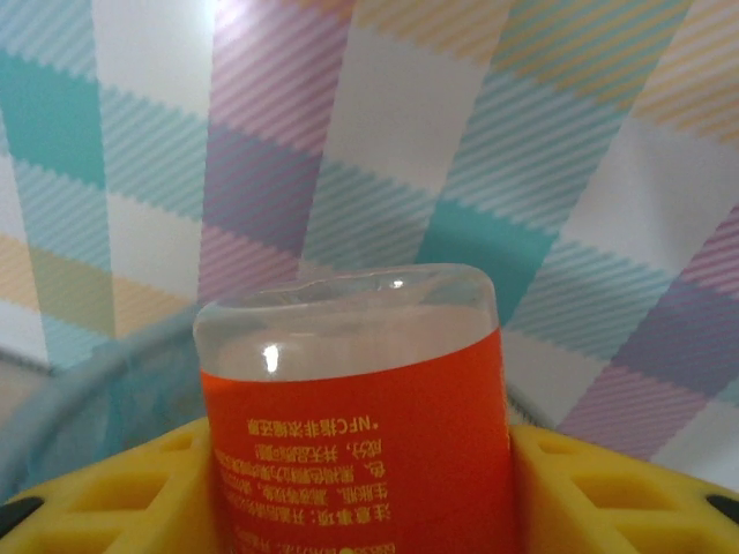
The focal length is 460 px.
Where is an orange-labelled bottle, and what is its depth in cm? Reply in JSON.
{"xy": [352, 414], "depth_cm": 6.4}
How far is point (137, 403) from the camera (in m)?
0.208
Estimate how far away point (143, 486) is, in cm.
7.0
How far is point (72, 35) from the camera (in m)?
0.314
